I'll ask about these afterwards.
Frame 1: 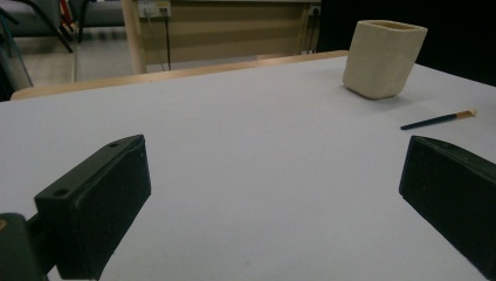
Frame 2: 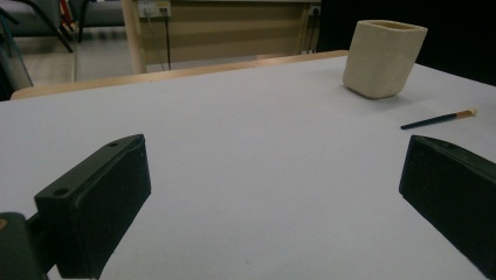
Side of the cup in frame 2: right.
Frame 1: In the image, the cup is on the right.
